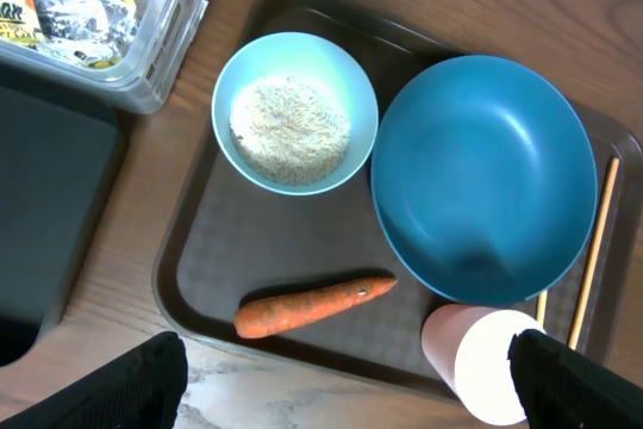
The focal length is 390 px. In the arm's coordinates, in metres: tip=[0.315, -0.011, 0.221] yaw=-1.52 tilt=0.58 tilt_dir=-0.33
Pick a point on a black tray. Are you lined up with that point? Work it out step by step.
Black tray: at (245, 250)
Going straight down, the gripper lands at: (279, 277)
Offset right in the picture ≈ -0.027 m
Offset up in the picture ≈ 0.021 m
Picture right, in the arm's axes = (cos(yaw), sin(yaw)) = (cos(-1.52), sin(-1.52)) = (0.051, -0.999)
Picture up, in the arm's axes = (-sin(yaw), cos(yaw)) = (0.999, 0.051)
Move = offset right × picture right + offset up × picture up = -0.027 × (0.051, -0.999) + 0.021 × (0.999, 0.051) = (0.020, 0.028) m
Target = tip + move = (0.315, -0.011) + (0.020, 0.028) = (0.335, 0.017) m
Distance to move = √(0.020² + 0.028²) = 0.034 m
Lined up (within 0.02 m)? 0.034 ≥ 0.02, so no
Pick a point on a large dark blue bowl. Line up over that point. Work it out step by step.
Large dark blue bowl: at (484, 172)
Going straight down, the gripper lands at: (279, 277)
Offset right in the picture ≈ 0.184 m
Offset up in the picture ≈ 0.094 m
Picture right, in the arm's axes = (cos(yaw), sin(yaw)) = (cos(-1.52), sin(-1.52)) = (0.051, -0.999)
Picture up, in the arm's axes = (-sin(yaw), cos(yaw)) = (0.999, 0.051)
Move = offset right × picture right + offset up × picture up = 0.184 × (0.051, -0.999) + 0.094 × (0.999, 0.051) = (0.103, -0.179) m
Target = tip + move = (0.315, -0.011) + (0.103, -0.179) = (0.418, -0.190) m
Distance to move = √(0.103² + (-0.179)²) = 0.207 m
Lined up before moving (within 0.02 m)? 0.207 ≥ 0.02, so no
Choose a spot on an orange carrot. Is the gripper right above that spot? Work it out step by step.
Orange carrot: at (275, 315)
Going straight down, the gripper lands at: (279, 277)
Offset right in the picture ≈ -0.004 m
Offset up in the picture ≈ -0.026 m
Picture right, in the arm's axes = (cos(yaw), sin(yaw)) = (cos(-1.52), sin(-1.52)) = (0.051, -0.999)
Picture up, in the arm's axes = (-sin(yaw), cos(yaw)) = (0.999, 0.051)
Move = offset right × picture right + offset up × picture up = -0.004 × (0.051, -0.999) + (-0.026) × (0.999, 0.051) = (-0.026, 0.003) m
Target = tip + move = (0.315, -0.011) + (-0.026, 0.003) = (0.289, -0.008) m
Distance to move = √((-0.026)² + 0.003²) = 0.026 m
Lined up (within 0.02 m)? 0.026 ≥ 0.02, so no
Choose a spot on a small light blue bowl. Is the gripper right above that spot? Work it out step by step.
Small light blue bowl: at (286, 54)
Going straight down, the gripper lands at: (279, 277)
Offset right in the picture ≈ -0.001 m
Offset up in the picture ≈ 0.171 m
Picture right, in the arm's axes = (cos(yaw), sin(yaw)) = (cos(-1.52), sin(-1.52)) = (0.051, -0.999)
Picture up, in the arm's axes = (-sin(yaw), cos(yaw)) = (0.999, 0.051)
Move = offset right × picture right + offset up × picture up = -0.001 × (0.051, -0.999) + 0.171 × (0.999, 0.051) = (0.171, 0.010) m
Target = tip + move = (0.315, -0.011) + (0.171, 0.010) = (0.486, -0.001) m
Distance to move = √(0.171² + 0.010²) = 0.171 m
Lined up (within 0.02 m)? 0.171 ≥ 0.02, so no
